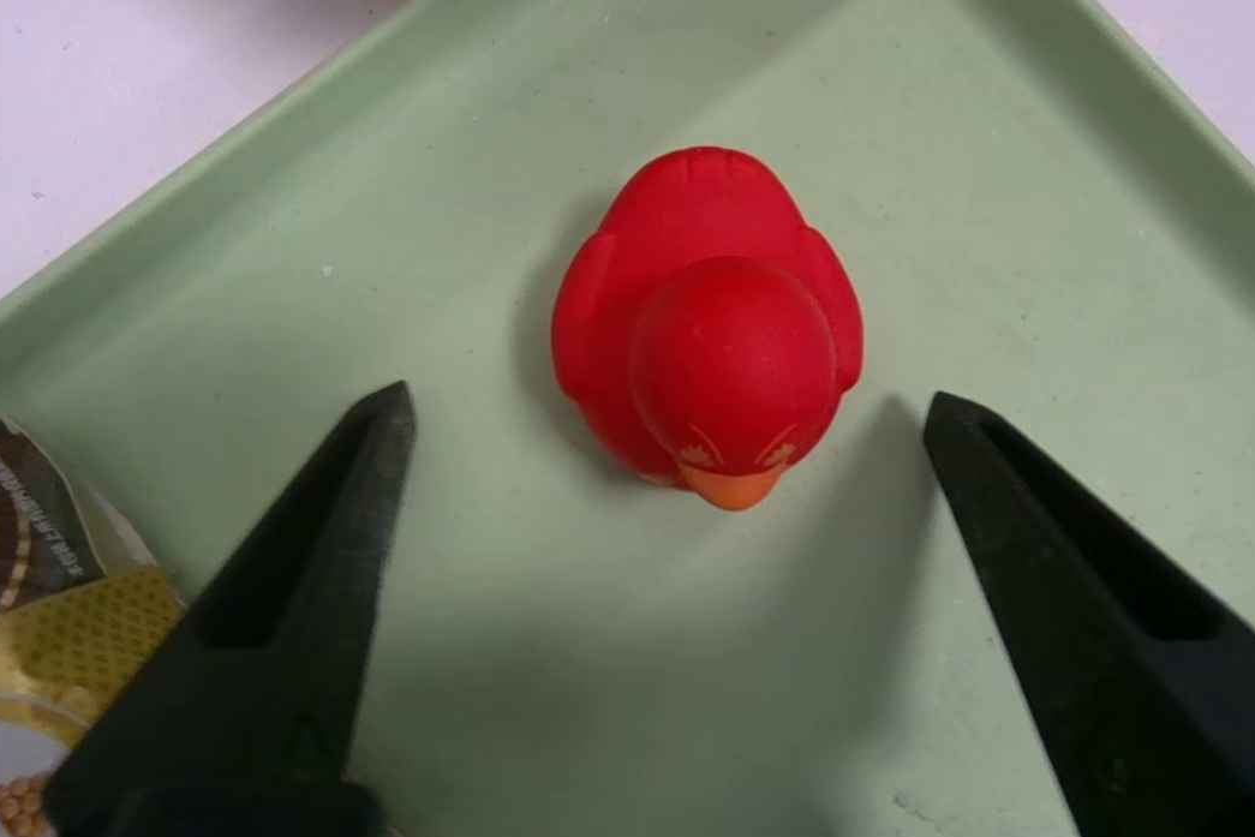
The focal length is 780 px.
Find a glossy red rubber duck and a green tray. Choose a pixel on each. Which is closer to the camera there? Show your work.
Glossy red rubber duck: at (706, 334), depth ≈ 9.0 cm
Green tray: at (680, 674), depth ≈ 12.6 cm
Compare the depths: 9.0 < 12.6
Closer to the camera: glossy red rubber duck
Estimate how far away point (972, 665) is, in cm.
12.6
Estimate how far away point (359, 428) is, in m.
0.11
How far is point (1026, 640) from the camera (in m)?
0.09
